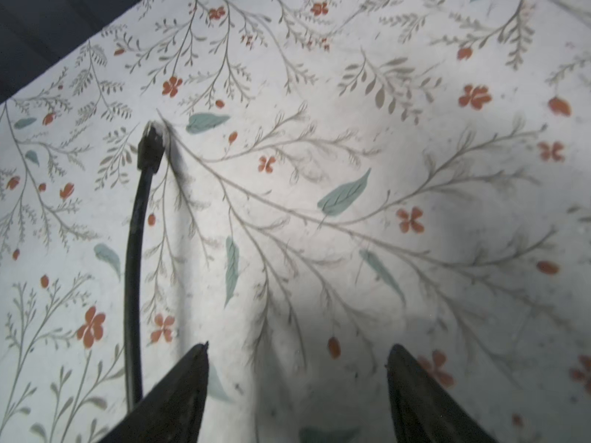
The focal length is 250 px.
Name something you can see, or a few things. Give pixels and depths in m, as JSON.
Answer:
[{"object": "black plug", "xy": [151, 148], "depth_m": 0.155}]

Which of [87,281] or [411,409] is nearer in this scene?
[411,409]

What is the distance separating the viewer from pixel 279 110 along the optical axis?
6.47 inches

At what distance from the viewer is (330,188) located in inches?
5.52

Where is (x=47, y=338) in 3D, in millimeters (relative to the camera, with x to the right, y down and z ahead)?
(-145, 64, 148)

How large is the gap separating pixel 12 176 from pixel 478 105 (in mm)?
335

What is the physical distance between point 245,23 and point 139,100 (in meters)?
0.10

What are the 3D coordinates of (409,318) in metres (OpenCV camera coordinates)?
(0.051, 0.041, 0.113)

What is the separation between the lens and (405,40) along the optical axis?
16.1 centimetres

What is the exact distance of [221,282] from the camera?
0.449 ft

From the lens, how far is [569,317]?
0.10 metres

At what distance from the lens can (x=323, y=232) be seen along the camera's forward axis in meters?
0.13

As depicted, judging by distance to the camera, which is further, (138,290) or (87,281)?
(87,281)

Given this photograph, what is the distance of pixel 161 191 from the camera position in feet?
0.54

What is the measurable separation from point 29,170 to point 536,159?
33.8cm

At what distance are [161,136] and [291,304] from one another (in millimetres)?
137

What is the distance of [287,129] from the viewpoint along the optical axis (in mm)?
159

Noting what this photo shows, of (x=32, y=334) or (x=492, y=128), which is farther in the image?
(x=32, y=334)
